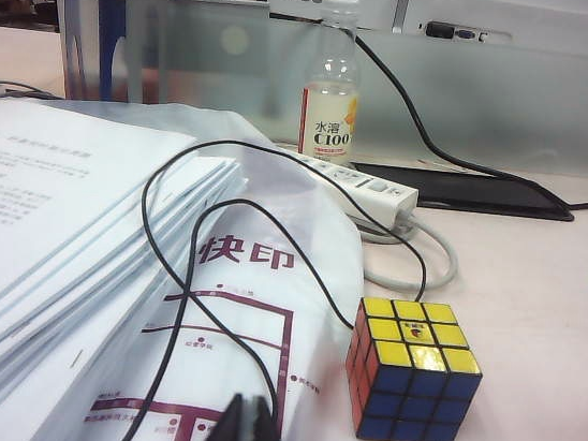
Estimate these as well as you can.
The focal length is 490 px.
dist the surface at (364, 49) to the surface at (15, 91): 48.1cm
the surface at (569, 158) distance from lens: 68.5cm
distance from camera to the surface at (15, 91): 67.8cm
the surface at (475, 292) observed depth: 41.9cm
